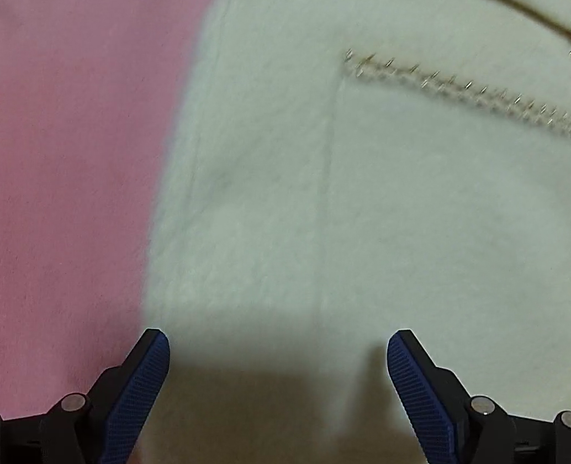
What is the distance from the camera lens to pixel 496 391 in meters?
0.091

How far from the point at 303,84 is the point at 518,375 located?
0.128 meters

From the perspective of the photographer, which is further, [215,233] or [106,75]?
[106,75]

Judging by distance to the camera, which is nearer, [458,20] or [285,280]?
[285,280]

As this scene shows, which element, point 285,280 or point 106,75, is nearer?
point 285,280

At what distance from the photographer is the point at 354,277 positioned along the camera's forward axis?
10.0cm

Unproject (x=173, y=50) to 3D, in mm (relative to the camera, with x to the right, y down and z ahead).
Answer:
(-47, -79, 127)

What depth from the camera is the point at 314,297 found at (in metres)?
0.100

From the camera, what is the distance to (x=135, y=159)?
0.113m

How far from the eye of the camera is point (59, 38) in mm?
133

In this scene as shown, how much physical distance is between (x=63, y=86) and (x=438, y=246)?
0.170 meters

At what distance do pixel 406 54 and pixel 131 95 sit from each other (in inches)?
4.36

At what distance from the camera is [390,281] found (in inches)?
3.92

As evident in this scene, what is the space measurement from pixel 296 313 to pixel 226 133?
0.061 meters

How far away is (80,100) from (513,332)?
193mm

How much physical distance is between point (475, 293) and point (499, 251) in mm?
18

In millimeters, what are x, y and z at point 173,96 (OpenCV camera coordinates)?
(-43, -53, 120)

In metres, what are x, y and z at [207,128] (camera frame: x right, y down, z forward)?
(-0.026, -0.035, 0.109)

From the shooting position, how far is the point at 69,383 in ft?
0.316

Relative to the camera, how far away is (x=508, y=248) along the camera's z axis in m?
0.101

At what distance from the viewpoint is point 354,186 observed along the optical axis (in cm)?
10.4
